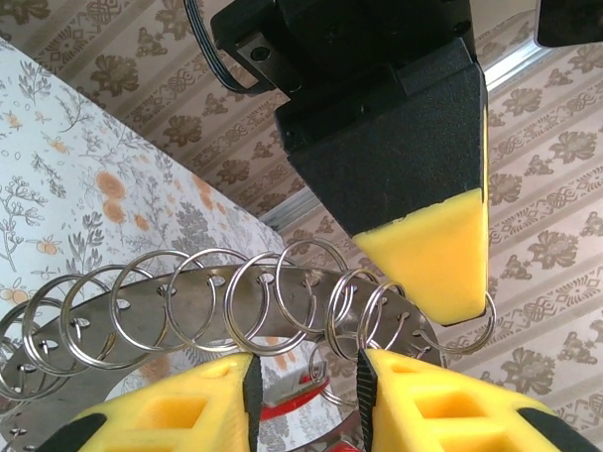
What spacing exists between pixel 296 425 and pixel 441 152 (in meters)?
0.508

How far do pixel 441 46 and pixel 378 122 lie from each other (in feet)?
0.094

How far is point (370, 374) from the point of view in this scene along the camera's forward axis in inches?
3.25

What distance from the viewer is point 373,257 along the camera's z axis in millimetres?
107

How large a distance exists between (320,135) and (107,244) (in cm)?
35.8

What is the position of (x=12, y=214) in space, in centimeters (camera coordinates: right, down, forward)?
(-24.7, -1.0, 33.0)

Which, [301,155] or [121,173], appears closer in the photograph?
[301,155]

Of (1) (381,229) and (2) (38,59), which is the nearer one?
(1) (381,229)

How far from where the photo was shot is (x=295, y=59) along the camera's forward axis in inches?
4.44

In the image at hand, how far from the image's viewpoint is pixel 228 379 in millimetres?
77

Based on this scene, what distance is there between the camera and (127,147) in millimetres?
539

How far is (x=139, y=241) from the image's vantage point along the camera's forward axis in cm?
45.1

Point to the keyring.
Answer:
(183, 316)

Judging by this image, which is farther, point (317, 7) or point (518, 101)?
point (518, 101)

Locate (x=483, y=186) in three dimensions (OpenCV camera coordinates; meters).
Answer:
(0.045, -0.010, 0.094)

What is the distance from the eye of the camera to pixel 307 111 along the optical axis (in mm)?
123

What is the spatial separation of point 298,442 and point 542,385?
36.4cm

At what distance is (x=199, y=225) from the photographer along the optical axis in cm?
59.0
